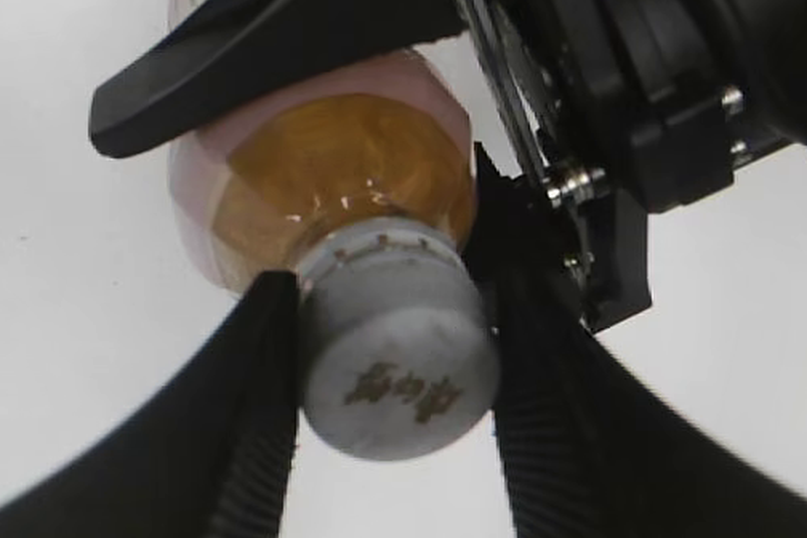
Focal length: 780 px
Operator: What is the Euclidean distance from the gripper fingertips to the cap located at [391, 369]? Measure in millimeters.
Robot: Roughly 26 millimetres.
